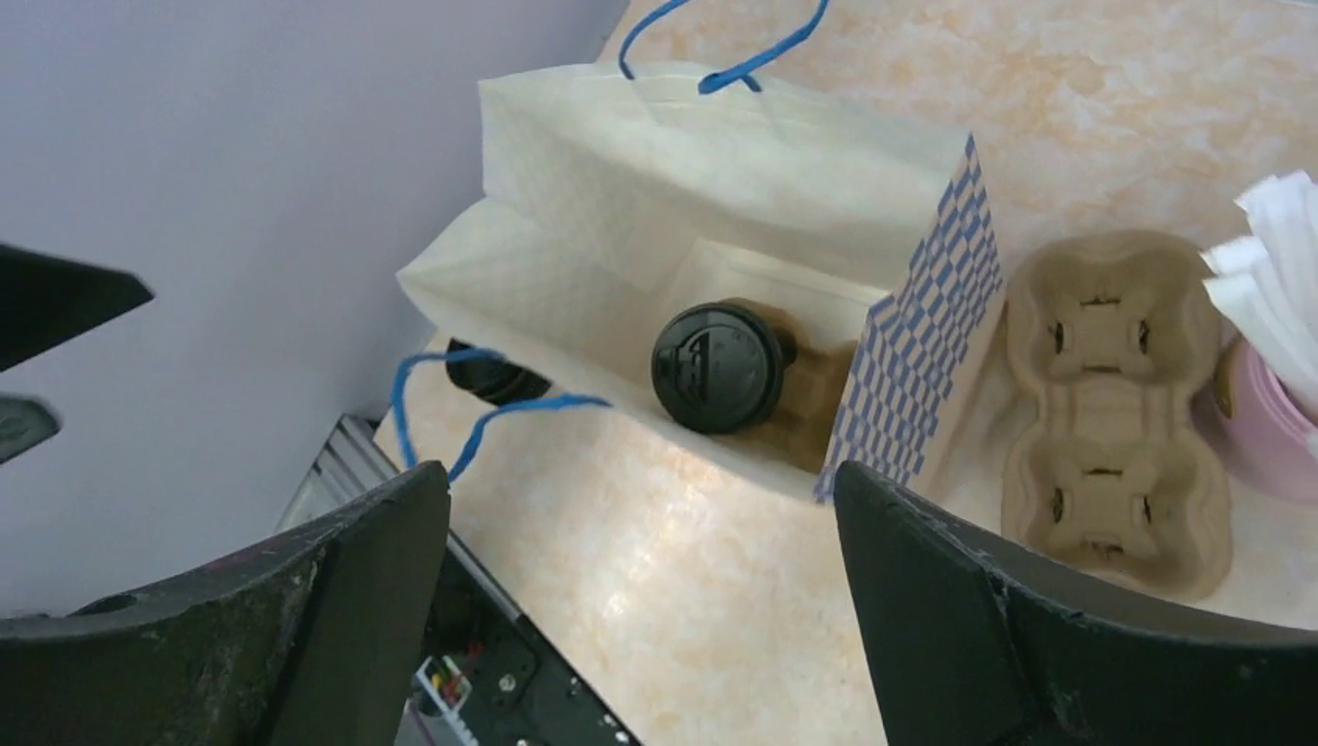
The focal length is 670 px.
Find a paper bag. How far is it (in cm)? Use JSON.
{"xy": [679, 198], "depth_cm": 47.6}
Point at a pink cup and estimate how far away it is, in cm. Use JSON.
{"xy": [1270, 431], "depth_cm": 30.6}
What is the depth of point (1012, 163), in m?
0.505
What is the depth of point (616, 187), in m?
0.492
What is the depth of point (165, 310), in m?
0.619
